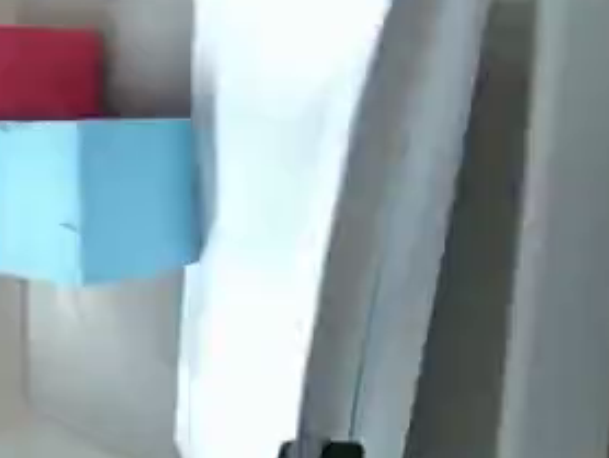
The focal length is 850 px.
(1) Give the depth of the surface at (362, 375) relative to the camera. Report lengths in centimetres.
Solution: 13.9
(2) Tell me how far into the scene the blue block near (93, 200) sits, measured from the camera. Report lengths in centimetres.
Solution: 30.8
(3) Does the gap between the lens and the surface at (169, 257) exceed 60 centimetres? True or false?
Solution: false
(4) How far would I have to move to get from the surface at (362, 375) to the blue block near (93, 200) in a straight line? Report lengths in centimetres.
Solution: 19.2
